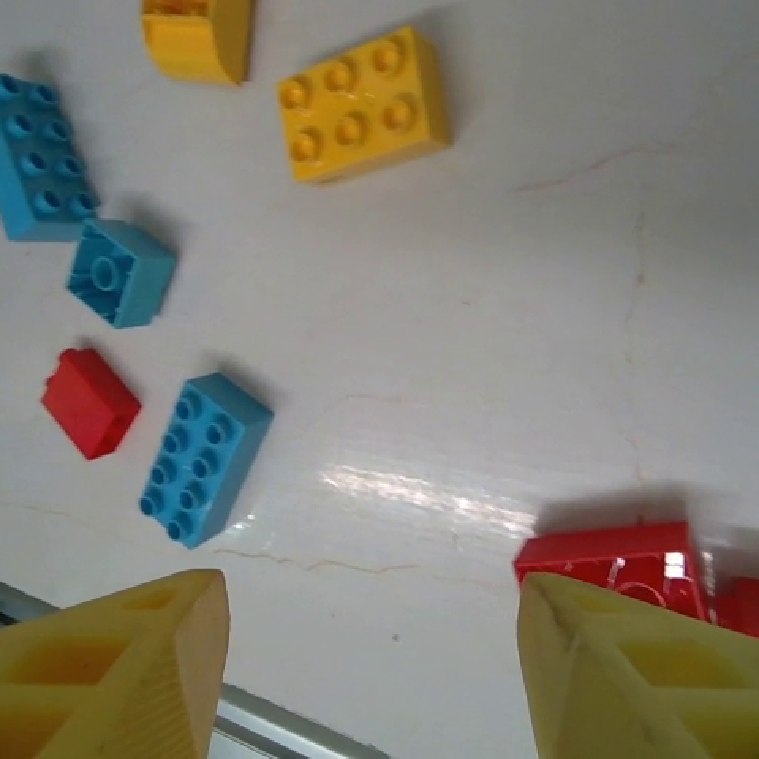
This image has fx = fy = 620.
Trimming the picture from its left side, which would disappear sooner: the yellow brick seen at (366, 109) or the small blue cube seen at (120, 275)? the small blue cube
Compared with the spot now at the image centre, does the small blue cube seen at (120, 275) slip out of the picture earlier or later when the camera turns left? later
Which direction should the yellow brick seen at (366, 109) be nudged, right or left, to bring it sideways toward the small blue brick seen at (18, 127) in the picture? left
